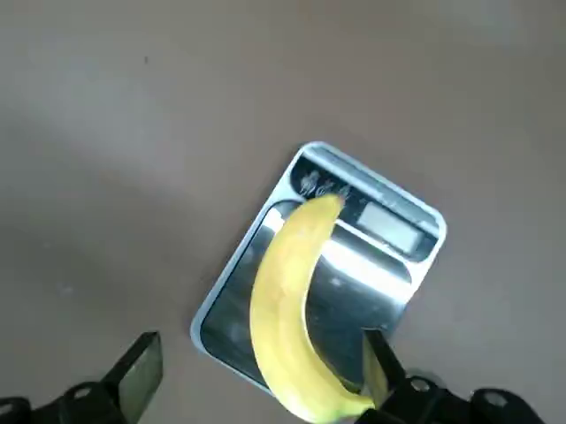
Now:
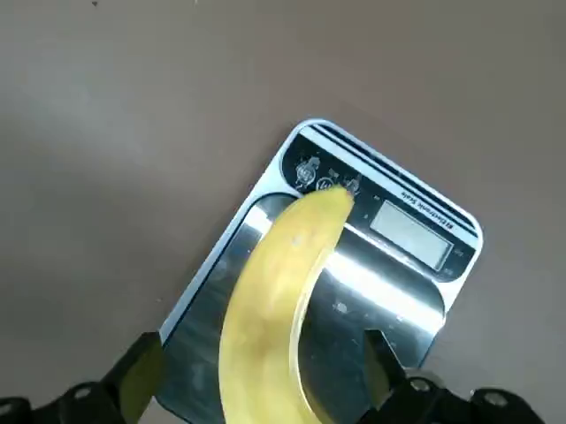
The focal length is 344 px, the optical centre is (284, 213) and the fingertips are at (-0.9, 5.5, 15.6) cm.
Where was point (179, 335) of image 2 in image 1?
[220, 302]
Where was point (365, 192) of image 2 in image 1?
[354, 195]
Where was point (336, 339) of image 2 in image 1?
[332, 305]
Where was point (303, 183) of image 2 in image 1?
[307, 191]
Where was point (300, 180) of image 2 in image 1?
[304, 189]
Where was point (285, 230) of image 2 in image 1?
[293, 226]
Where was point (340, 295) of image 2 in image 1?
[334, 273]
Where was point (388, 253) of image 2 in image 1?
[370, 242]
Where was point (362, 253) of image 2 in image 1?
[350, 242]
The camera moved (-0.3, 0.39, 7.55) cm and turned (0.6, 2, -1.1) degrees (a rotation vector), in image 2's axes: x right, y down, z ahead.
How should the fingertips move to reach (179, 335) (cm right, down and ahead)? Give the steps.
Match in image 1: (220, 302)
Lens distortion: small
With the camera's turn undone = (220, 302) rotated by (-0.6, -2, 1.1) degrees = (206, 305)
Parallax in y = 305 - 335 = -30 px
Pixels from centre = 305 - 213 = 92 px
Depth = (focal length * move down - pixels from centre * move ahead) / parallax = (344 * 0.39 - 92 * 7.55) / (-30) = (134.16 - 694.6) / (-30) = -560.44 / (-30) = 18.7 cm
Right of the camera = (x - centre x) * depth / focal length = (179 - 284) * 18.7 / 344 = -5.7 cm
Down from the camera = (y - centre y) * depth / focal length = (335 - 213) * 18.7 / 344 = 6.6 cm
Offset = (right, down, depth) - fingertips = (-5.7, 6.6, 18.7) - (-0.9, 5.5, 15.6) = (-4.8, 1.1, 3.1) cm
If I closed now, would that point be between the fingertips? no
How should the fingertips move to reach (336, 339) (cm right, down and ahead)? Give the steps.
Match in image 1: (332, 305)
Lens distortion: small
With the camera's turn undone = (332, 305) rotated by (-0.6, -2, 1.1) degrees = (318, 309)
Parallax in y = 309 - 339 = -30 px
Pixels from centre = 309 - 213 = 96 px
Depth = (focal length * move down - pixels from centre * move ahead) / parallax = (344 * 0.39 - 96 * 7.55) / (-30) = (134.16 - 724.8) / (-30) = -590.64 / (-30) = 19.7 cm
Right of the camera = (x - centre x) * depth / focal length = (336 - 284) * 19.7 / 344 = 3.0 cm
Down from the camera = (y - centre y) * depth / focal length = (339 - 213) * 19.7 / 344 = 7.2 cm
Offset = (right, down, depth) - fingertips = (3.0, 7.2, 19.7) - (-0.9, 5.5, 15.6) = (3.9, 1.7, 4.1) cm
If I closed now, would that point be between the fingertips? no
